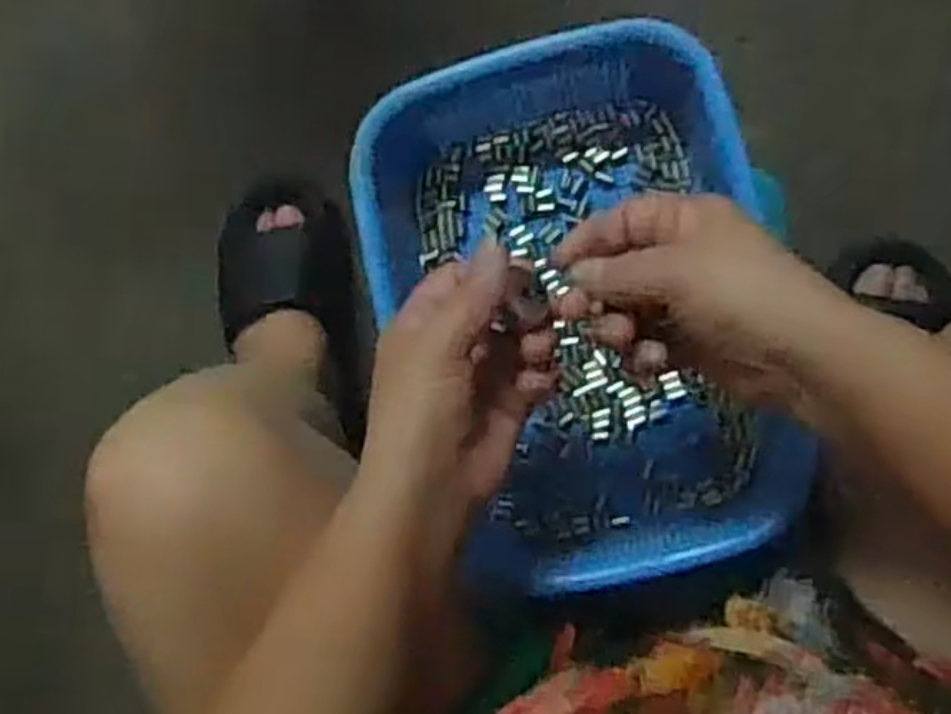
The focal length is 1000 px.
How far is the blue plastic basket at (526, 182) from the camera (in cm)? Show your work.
Edge pixels: (518, 42), (654, 580)
Physical span ≈ 31.9 cm
Span in the image = √((654 − 518)² + (580 − 42)²) = 555 px
Distance = focal length × physical span ÷ span in the image = 1000 × 31.9 ÷ 555 = 57.5 cm
